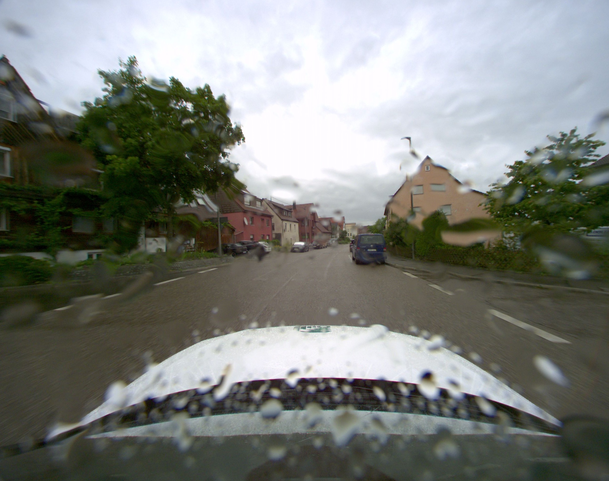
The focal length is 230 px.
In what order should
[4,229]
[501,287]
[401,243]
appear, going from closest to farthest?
[501,287], [4,229], [401,243]

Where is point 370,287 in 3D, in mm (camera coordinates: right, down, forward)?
(2017, 1570, 7468)

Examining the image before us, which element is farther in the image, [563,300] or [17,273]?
[17,273]

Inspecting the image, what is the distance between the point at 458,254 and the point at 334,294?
8.48 m

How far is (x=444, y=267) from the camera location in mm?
11063

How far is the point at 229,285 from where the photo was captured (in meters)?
7.80

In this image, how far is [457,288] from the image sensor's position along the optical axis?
7.20 m

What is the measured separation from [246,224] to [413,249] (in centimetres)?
2053

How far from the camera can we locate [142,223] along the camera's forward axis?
54.8 ft

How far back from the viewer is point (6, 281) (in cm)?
755

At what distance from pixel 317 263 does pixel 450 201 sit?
63.9 ft

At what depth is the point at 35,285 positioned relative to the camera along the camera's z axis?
25.8 feet

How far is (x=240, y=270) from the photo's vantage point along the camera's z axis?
11979 mm

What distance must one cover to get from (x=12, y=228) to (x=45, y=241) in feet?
3.98

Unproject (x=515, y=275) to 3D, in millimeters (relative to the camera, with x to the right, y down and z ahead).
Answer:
(7940, 1370, 8757)

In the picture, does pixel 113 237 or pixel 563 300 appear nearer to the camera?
pixel 563 300

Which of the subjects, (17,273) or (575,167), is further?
(575,167)

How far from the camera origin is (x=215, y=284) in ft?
27.1

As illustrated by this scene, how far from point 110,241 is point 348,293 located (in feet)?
50.8

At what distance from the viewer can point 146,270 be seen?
1038 cm

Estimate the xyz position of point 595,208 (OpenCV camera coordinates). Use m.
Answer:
(13.31, -1.40, 10.56)

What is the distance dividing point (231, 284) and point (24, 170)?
40.6ft

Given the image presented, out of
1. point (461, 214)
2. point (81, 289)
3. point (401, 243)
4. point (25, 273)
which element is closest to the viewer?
point (25, 273)
